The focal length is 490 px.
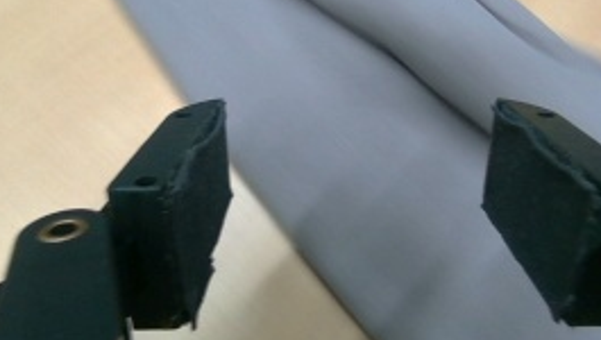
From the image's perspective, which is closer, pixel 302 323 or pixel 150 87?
pixel 302 323

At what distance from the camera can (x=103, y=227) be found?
0.072 m

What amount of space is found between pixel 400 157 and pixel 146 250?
7.1cm

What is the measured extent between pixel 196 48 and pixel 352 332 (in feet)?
0.320

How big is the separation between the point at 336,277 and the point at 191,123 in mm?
55

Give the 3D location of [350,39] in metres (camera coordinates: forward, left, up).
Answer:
(0.148, -0.015, 0.040)

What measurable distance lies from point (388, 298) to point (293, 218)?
33 mm

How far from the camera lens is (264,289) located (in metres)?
0.125

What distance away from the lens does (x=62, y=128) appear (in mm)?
148

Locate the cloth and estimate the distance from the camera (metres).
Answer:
(357,82), 0.138 metres

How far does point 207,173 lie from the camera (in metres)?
0.088

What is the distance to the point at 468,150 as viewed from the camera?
0.405 ft

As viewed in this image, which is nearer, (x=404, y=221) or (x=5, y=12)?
(x=404, y=221)

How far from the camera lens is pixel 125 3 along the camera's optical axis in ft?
0.550

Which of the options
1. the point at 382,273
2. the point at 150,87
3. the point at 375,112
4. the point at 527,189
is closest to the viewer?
the point at 527,189

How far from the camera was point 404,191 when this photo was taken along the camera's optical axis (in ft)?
0.391

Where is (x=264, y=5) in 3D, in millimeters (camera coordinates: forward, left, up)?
(162, 12, 55)

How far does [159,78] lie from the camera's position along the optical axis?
15.4cm
